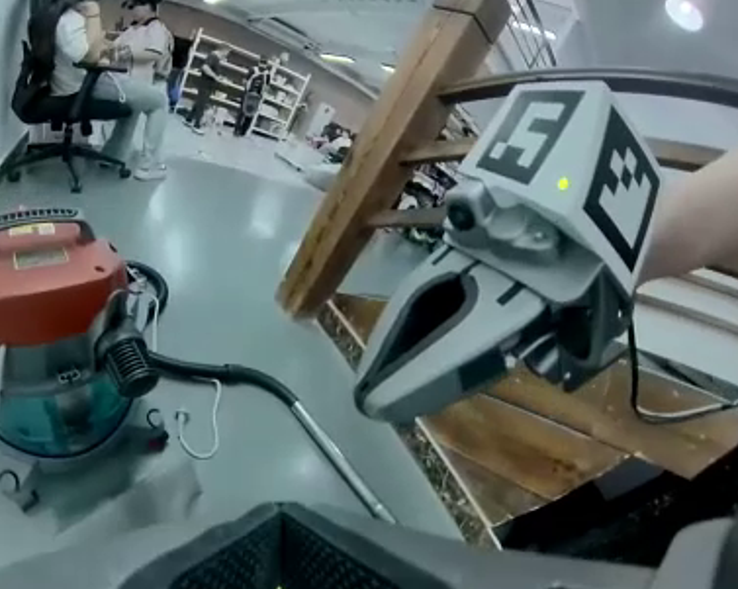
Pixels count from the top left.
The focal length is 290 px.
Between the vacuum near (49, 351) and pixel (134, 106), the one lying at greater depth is pixel (134, 106).
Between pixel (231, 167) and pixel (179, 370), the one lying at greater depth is pixel (231, 167).
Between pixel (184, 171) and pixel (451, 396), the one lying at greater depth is pixel (184, 171).
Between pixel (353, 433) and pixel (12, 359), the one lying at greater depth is pixel (353, 433).
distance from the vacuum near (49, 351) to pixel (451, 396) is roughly 381mm
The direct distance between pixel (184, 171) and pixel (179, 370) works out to 1912mm.
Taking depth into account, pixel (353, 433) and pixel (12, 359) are 854mm apart.
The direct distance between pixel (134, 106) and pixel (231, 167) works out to 1507mm.
